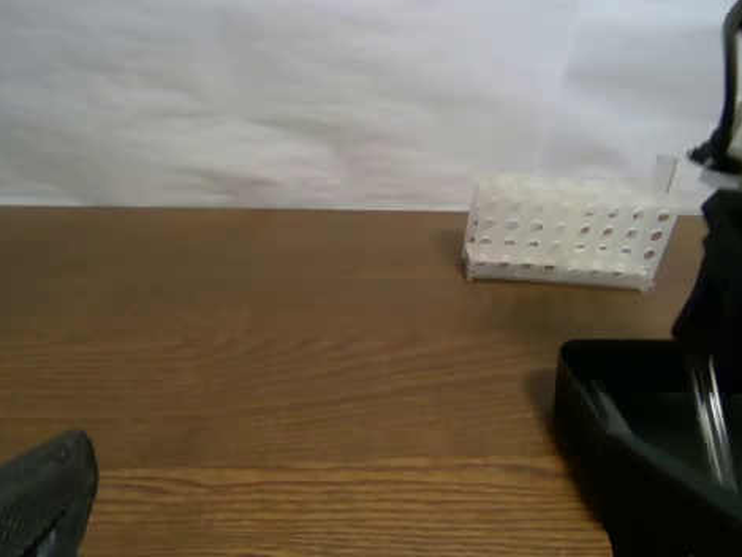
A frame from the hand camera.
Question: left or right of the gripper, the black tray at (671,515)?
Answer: right

